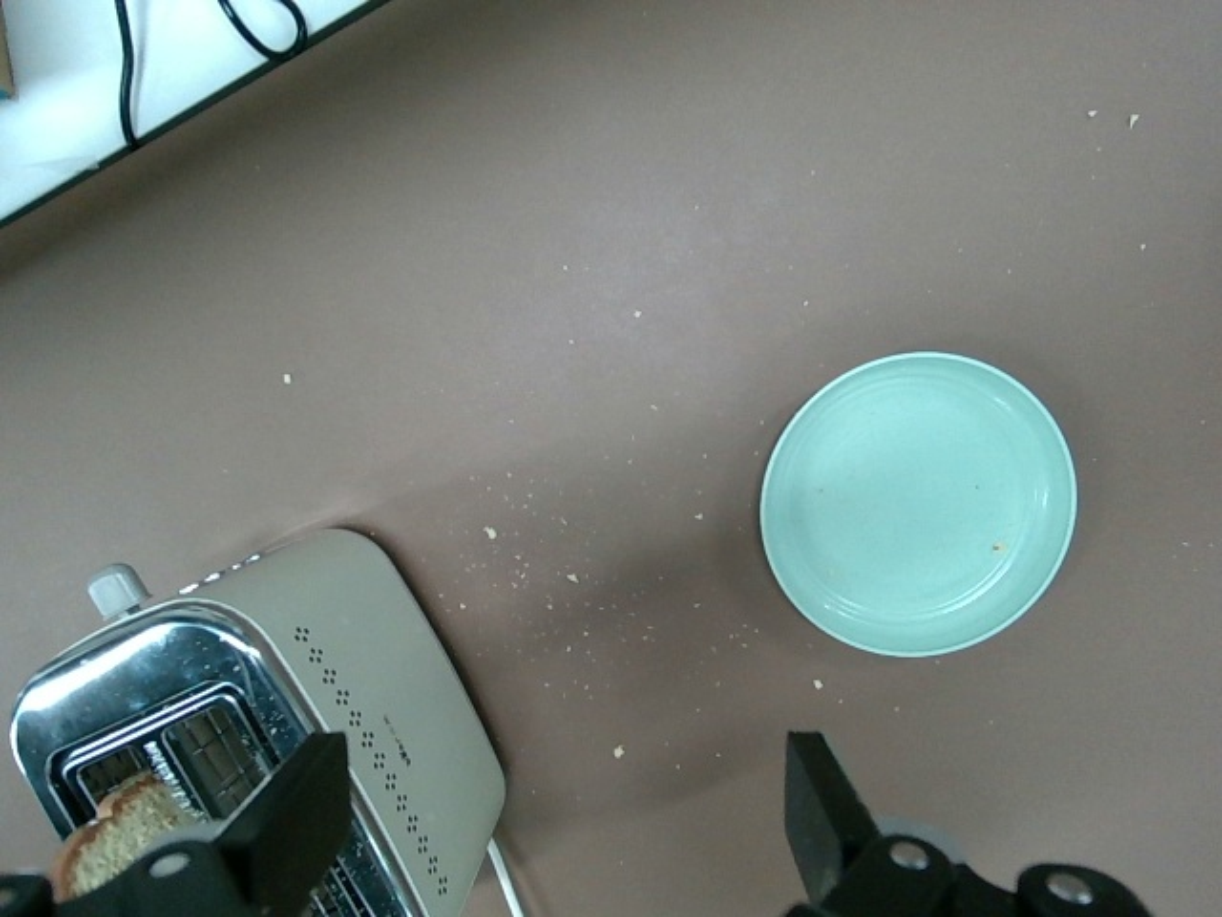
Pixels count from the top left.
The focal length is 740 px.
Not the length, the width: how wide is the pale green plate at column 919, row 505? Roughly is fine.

Around 20 cm

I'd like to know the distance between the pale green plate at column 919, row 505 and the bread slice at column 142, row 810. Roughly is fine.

Around 47 cm

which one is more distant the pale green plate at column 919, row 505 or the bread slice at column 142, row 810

The pale green plate

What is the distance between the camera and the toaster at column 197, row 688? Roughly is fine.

Around 35 cm

